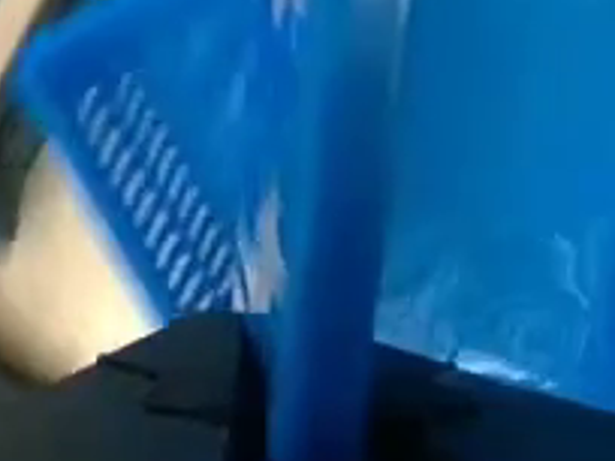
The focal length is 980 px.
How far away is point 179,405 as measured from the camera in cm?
6.4

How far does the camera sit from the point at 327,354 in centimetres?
6.5

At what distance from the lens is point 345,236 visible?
0.063 metres

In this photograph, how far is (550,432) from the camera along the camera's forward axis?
6.2cm

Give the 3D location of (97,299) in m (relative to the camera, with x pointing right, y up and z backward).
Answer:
(-0.076, -0.025, -0.348)

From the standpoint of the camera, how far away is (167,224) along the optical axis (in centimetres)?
30.9

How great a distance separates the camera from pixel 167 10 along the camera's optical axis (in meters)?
0.293

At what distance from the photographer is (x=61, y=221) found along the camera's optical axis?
34.2cm

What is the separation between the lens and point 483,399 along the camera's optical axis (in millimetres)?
69

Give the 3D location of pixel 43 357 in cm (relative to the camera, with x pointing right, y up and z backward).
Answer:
(-9.9, -4.7, -35.8)

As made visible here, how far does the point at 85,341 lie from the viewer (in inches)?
13.90
